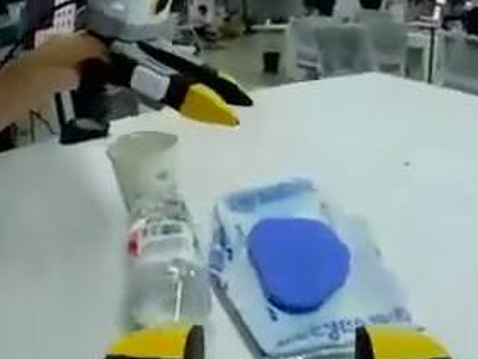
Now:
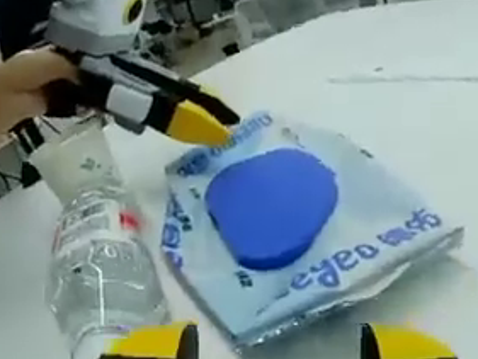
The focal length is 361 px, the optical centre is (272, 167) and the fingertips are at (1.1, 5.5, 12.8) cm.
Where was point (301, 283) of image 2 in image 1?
[316, 333]
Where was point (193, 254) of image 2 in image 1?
[233, 280]
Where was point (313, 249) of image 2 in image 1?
[325, 309]
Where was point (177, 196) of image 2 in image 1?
[225, 228]
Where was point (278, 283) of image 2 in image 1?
[297, 326]
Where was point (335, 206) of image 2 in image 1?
[345, 282]
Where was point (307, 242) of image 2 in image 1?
[320, 301]
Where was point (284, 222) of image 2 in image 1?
[306, 280]
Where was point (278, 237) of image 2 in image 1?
[299, 290]
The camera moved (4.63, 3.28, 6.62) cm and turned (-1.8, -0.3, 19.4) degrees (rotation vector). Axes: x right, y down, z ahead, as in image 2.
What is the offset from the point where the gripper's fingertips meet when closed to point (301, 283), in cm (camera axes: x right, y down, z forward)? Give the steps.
Same point in image 1: (316, 333)
Lens distortion: too large to triangulate
Depth by eye ≈ 13.5 cm
Right of the camera ≈ 1.2 cm
Down from the camera ≈ 4.5 cm
Offset = (right, down, depth) − fingertips = (1.2, 4.5, 13.5) − (1.1, 5.5, 12.8) = (0.1, -1.0, 0.7) cm
Between the fingers? maybe
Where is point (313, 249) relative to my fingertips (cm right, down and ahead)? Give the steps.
Same point in image 1: (325, 309)
Lens distortion: too large to triangulate
Depth by eye ≈ 17.0 cm
Right of the camera = (x − centre x) × depth ÷ focal length = (313 − 272) × 17.0 ÷ 361 = 1.9 cm
Down from the camera = (y − centre y) × depth ÷ focal length = (249 − 167) × 17.0 ÷ 361 = 3.9 cm
Offset = (right, down, depth) − fingertips = (1.9, 3.9, 17.0) − (1.1, 5.5, 12.8) = (0.8, -1.6, 4.2) cm
Between the fingers? no
